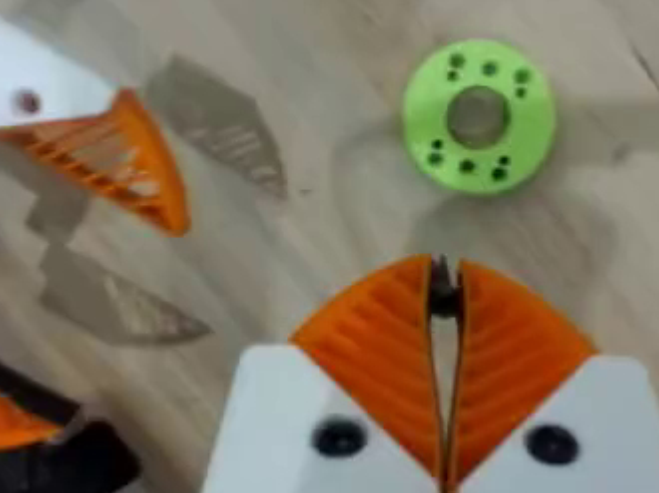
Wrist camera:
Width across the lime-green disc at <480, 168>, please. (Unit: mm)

About 86 mm

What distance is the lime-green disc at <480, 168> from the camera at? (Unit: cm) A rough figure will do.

About 43 cm

